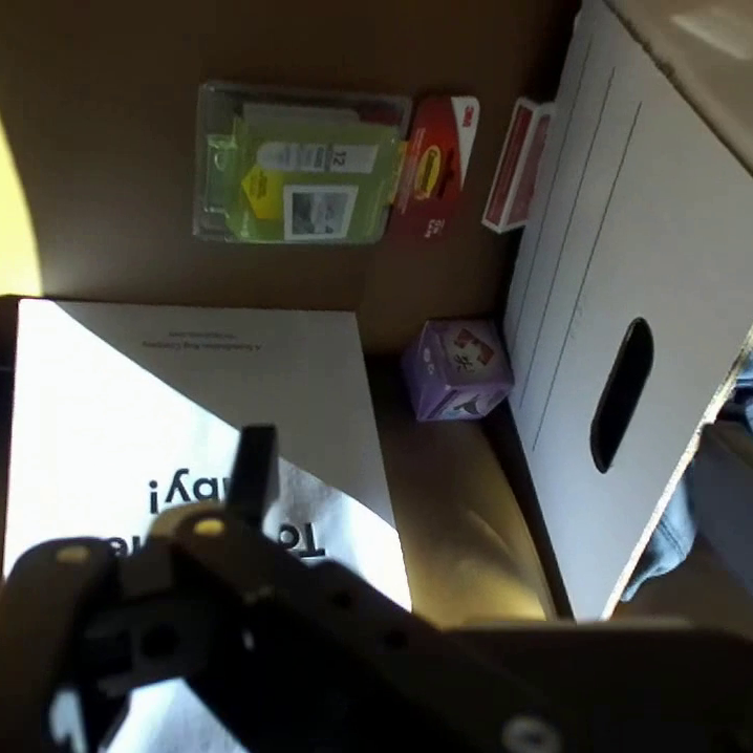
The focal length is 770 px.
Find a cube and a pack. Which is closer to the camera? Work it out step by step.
Cube: at (458, 370), depth ≈ 55.6 cm
Pack: at (305, 174), depth ≈ 45.8 cm
Comparison: 45.8 < 55.6
Answer: pack
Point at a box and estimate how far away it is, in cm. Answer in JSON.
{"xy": [583, 262], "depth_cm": 42.1}
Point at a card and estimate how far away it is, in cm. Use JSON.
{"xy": [434, 174], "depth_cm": 48.6}
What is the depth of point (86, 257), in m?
0.486
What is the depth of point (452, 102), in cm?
45.6
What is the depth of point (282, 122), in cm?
43.8
